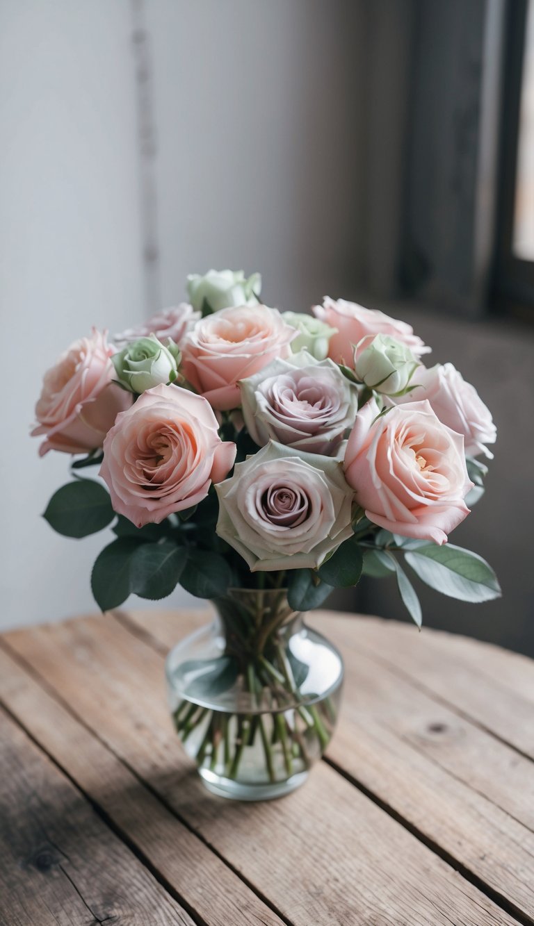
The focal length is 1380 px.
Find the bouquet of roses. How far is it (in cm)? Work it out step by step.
Position in the image: (263, 497)
Edges: (252, 278), (278, 792)
Apparent size = sqrt((278 - 252)**2 + (792 - 278)**2) = 515 px
Actual size ~ 34.5 cm
Distance = focal length * actual size / apparent size = 1380 * 34.5 / 515 = 92.4 cm
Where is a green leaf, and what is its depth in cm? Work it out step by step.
Position in the image: (455, 572)
Edges: (405, 553), (500, 591)
Apparent size = sqrt((500 - 405)**2 + (591 - 553)**2) = 102 px
Actual size ~ 7.1 cm
Distance = focal length * actual size / apparent size = 1380 * 7.1 / 102 = 96.1 cm
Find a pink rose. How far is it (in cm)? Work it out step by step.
Position in the image: (163, 456)
Edges: (124, 515), (202, 398)
Apparent size = sqrt((202 - 124)**2 + (515 - 398)**2) = 141 px
Actual size ~ 8.8 cm
Distance = focal length * actual size / apparent size = 1380 * 8.8 / 141 = 86.1 cm
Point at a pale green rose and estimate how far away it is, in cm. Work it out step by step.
Position in the image: (286, 509)
Edges: (219, 519), (352, 500)
Apparent size = sqrt((352 - 219)**2 + (519 - 500)**2) = 134 px
Actual size ~ 8.3 cm
Distance = focal length * actual size / apparent size = 1380 * 8.3 / 134 = 85.5 cm
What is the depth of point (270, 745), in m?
1.014
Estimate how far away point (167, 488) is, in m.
0.858
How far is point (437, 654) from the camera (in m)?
1.253
